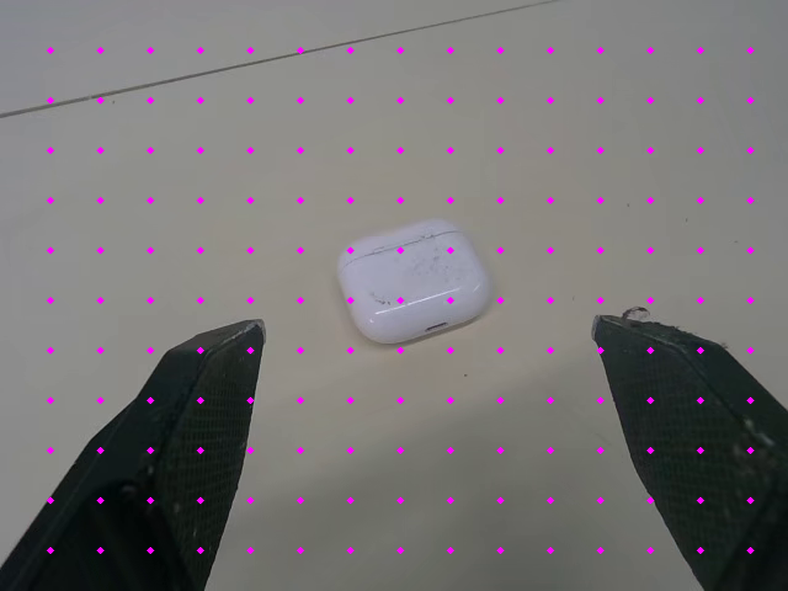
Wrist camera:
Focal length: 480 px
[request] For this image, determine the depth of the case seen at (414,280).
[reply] 17.7 cm
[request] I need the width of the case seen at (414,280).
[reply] 5.2 cm
